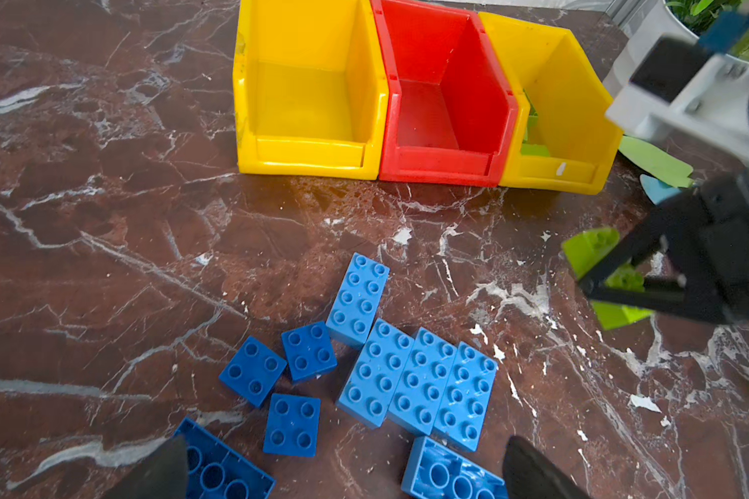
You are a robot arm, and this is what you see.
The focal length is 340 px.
1. If the robot picked up the light blue lego at (x=364, y=400), which way would it have to carry it in the image to reach the blue brick at (x=364, y=281), down or up?
up
2. Does the yellow bin at (x=311, y=91) have to move farther from or closer to the camera to get to the light blue lego at (x=364, y=400)?
closer
3. In this photo, which way must the blue brick at (x=364, y=281) travel vertically to reach the yellow bin at (x=311, y=91): up or down?
up
4. If the gripper stays perfectly still, does the yellow bin at (x=311, y=91) have to move to the right to line up with it?
yep
5. Quick check: is the light blue lego at (x=364, y=400) to the left of the end effector?
nope
6. Is the end effector's horizontal position to the right of the blue brick at (x=364, y=281)?
nope
